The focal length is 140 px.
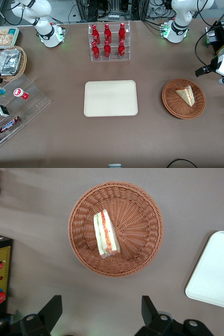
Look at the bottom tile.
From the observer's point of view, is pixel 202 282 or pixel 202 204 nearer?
pixel 202 204

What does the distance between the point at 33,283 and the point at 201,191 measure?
2.249 feet

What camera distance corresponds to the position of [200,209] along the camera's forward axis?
444mm

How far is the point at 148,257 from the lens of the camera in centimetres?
43.7

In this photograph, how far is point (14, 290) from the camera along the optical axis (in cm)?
54.8

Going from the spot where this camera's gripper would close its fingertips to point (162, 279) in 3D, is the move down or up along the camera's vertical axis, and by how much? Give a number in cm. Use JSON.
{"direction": "down", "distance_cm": 4.5}

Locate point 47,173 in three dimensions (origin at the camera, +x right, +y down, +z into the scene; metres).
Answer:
(-0.209, -0.257, 0.432)

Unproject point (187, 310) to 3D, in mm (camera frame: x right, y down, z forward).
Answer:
(302, 228, 543)

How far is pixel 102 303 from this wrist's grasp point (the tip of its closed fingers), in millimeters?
415

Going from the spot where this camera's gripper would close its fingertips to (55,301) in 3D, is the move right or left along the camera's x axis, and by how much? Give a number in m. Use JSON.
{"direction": "left", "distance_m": 0.044}

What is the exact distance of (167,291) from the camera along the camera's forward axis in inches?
20.66

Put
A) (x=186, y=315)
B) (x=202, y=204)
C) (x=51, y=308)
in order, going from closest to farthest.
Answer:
(x=51, y=308), (x=202, y=204), (x=186, y=315)

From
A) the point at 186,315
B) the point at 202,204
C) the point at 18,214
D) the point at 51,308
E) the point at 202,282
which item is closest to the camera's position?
the point at 51,308

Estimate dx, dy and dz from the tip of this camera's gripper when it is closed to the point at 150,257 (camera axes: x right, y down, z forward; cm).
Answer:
(13.1, -4.1, 26.7)

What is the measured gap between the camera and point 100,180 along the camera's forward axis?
0.43 meters

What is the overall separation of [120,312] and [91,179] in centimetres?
50.6

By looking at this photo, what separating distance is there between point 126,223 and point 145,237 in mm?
81

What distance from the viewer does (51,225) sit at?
1.557 ft

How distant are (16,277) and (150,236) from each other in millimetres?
531

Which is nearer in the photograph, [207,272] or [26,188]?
[26,188]

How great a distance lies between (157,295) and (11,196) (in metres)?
0.63

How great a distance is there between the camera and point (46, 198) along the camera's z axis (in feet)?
1.48

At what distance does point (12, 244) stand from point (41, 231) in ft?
0.41

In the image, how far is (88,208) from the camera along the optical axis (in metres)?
0.44

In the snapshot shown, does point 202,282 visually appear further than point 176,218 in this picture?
Yes

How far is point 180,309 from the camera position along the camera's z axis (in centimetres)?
54.4

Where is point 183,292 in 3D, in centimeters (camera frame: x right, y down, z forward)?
(27.4, 15.1, 52.4)
